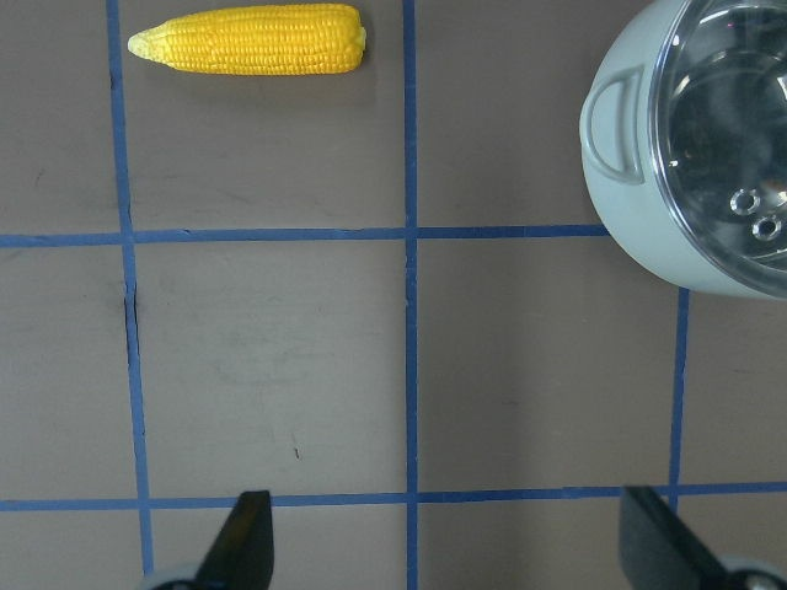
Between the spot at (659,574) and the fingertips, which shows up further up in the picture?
The fingertips
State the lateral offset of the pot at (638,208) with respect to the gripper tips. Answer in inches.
Right by 6.0 in
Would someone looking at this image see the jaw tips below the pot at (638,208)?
Yes
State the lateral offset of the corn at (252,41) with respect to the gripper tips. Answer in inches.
Left by 4.7 in
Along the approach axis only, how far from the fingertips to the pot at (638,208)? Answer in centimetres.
23.5 cm
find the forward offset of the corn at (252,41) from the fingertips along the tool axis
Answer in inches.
11.3 in
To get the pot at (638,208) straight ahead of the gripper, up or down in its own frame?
Up
